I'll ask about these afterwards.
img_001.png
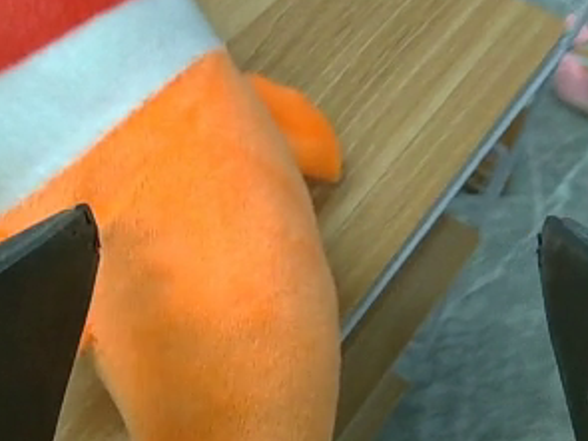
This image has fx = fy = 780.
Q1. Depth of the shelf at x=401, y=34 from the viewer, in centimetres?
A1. About 28.4 centimeters.

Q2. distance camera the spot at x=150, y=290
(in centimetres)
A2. I'd say 17.0 centimeters.

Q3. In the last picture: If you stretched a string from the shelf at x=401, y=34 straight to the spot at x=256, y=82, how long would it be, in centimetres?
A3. Around 8.8 centimeters, point to point.

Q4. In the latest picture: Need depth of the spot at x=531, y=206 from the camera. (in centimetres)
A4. The camera is 74.1 centimeters from the spot at x=531, y=206.

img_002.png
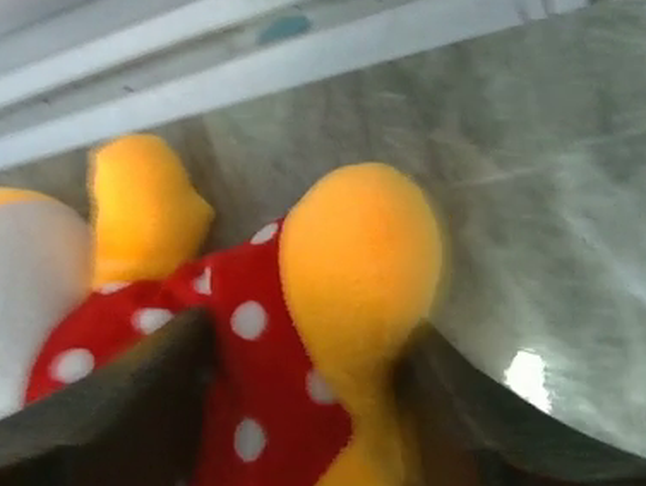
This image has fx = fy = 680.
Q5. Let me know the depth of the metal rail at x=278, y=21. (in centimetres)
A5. Maybe 18.3 centimeters.

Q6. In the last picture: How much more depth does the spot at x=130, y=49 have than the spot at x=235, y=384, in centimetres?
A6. Looks like 7.3 centimeters.

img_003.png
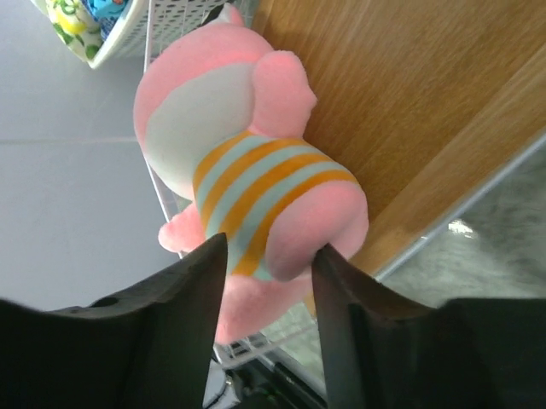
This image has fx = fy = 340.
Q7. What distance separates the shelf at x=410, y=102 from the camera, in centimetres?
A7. That's 14.8 centimeters.

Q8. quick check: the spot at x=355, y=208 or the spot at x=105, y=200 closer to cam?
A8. Going with the spot at x=355, y=208.

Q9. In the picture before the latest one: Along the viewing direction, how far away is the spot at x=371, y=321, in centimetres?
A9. It's 12.1 centimeters away.

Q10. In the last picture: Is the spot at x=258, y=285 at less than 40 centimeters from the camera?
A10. yep

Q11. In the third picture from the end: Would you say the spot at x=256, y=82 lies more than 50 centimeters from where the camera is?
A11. nope

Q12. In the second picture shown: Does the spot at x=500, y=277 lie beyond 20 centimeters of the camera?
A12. nope

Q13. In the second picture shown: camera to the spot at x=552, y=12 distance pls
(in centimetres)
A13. That's 15.0 centimeters.

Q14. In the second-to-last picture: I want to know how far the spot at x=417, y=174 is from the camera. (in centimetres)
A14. Estimated at 16.9 centimeters.

